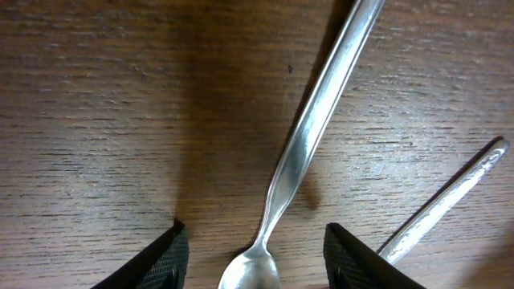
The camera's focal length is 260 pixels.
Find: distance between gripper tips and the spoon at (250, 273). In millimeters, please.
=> About 25 mm from the spoon at (250, 273).
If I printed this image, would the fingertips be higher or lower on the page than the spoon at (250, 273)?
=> In the image, the fingertips appear higher than the spoon at (250, 273).
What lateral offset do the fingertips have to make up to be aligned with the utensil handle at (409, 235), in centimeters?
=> Roughly 6.7 cm to the right for the utensil handle at (409, 235).
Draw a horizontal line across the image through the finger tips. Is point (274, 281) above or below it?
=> In the image, point (274, 281) is below the finger tips.
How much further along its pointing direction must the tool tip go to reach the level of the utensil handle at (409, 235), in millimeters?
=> Looks like 13 mm.
